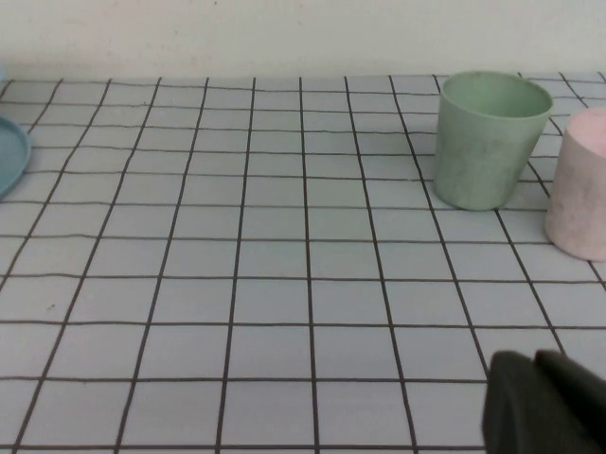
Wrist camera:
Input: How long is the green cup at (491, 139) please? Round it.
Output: Probably 10 centimeters.
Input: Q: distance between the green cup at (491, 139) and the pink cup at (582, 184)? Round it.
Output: Around 6 centimeters, point to point.
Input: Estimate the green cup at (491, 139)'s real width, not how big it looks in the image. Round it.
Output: Just about 6 centimeters.
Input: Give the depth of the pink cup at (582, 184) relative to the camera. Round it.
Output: 34 centimeters, roughly.
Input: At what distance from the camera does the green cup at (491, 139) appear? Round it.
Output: Approximately 36 centimeters.
